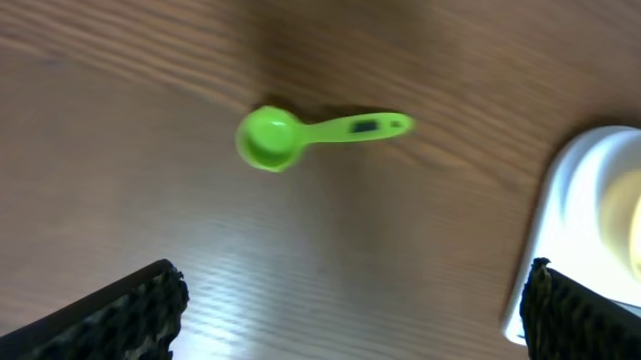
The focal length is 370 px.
Q: The white scale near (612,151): left or right of the hand? Reply in plain English.
A: Easy: right.
Q: How far in front of the end effector tip, along its axis, is the white scale? Reply in plain English.
A: 8.4 inches ahead.
